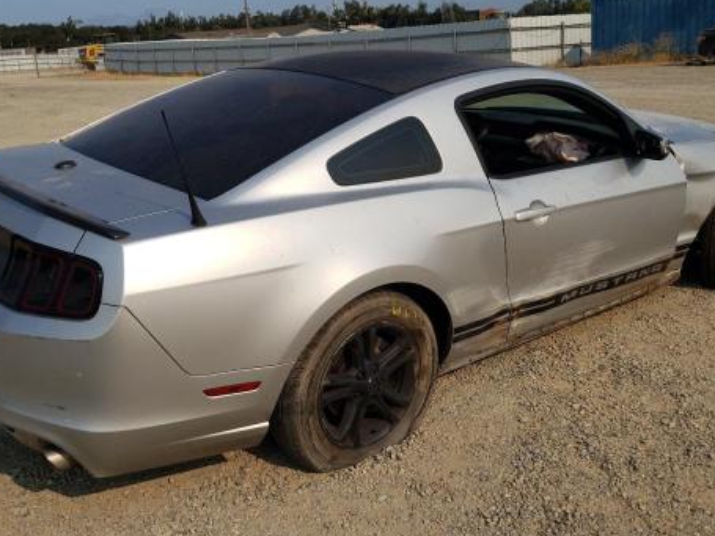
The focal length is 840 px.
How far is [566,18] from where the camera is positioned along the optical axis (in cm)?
2901

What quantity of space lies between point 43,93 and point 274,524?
86.7ft

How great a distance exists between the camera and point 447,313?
11.1 feet

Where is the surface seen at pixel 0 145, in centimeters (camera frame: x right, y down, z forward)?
(-545, -187, 1286)

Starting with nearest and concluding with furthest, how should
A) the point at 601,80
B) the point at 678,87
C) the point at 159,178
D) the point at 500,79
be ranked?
the point at 159,178
the point at 500,79
the point at 678,87
the point at 601,80

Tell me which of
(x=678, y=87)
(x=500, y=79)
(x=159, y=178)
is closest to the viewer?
(x=159, y=178)

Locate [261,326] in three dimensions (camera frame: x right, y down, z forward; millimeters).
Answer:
(-314, 191, 2766)

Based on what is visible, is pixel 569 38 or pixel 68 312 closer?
pixel 68 312

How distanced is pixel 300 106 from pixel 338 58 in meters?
0.67

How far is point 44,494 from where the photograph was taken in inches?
120

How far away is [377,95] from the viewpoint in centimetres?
341

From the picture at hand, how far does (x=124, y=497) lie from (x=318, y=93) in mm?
1762

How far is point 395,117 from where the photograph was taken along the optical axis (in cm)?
330

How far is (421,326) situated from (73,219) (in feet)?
4.46

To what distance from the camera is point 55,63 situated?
206 ft

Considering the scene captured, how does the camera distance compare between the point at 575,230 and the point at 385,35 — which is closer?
the point at 575,230

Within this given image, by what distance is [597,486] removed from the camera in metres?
3.09

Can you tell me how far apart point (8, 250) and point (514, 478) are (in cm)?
196

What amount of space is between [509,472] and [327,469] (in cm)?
69

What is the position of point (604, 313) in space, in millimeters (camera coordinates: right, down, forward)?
(1380, 255, 4725)

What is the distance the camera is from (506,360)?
4.18 metres

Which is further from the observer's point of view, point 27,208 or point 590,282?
point 590,282

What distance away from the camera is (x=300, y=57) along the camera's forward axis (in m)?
4.15
